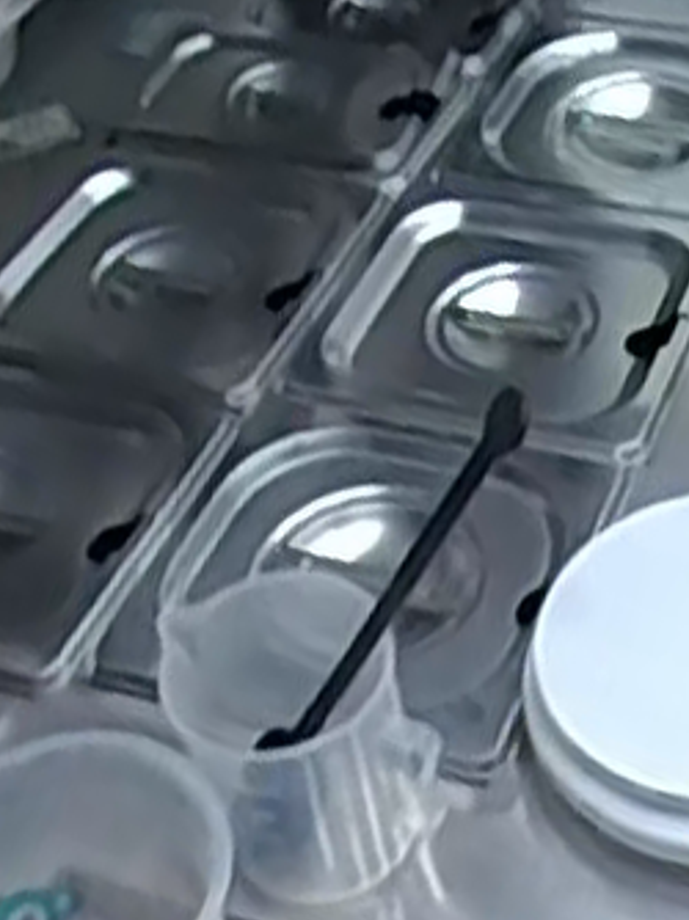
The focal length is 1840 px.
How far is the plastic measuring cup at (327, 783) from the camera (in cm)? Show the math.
Edges: (233, 585), (377, 888)
Actual size: about 11.0 cm
Size in the image = sqrt((377 - 233)^2 + (888 - 585)^2) = 335 px
Depth = focal length * actual size / size in the image = 1840 * 11.0 / 335 = 60.4 cm
